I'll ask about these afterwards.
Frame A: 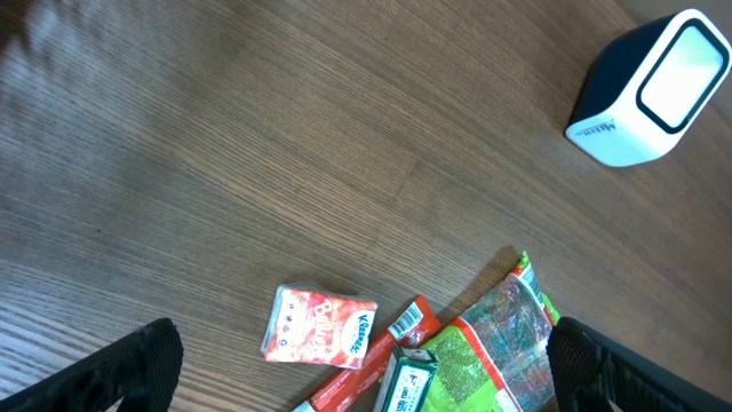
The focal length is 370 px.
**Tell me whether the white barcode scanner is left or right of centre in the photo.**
right

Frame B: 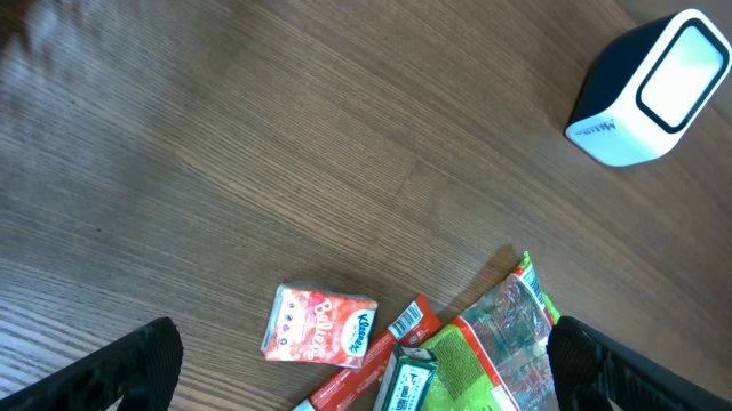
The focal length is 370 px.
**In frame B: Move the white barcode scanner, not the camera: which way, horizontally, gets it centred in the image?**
left

